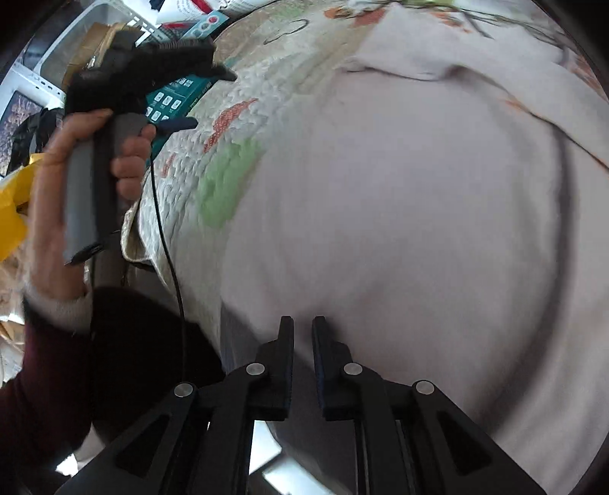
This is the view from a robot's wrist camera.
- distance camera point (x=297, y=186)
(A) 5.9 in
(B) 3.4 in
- A
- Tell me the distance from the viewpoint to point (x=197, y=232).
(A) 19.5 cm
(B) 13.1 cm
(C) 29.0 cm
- A
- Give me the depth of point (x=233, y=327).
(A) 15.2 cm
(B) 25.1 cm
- A
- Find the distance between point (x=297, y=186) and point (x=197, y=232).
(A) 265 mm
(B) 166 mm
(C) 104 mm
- C
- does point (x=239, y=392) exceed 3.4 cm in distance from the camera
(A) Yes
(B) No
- A
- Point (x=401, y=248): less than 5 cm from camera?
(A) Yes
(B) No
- B
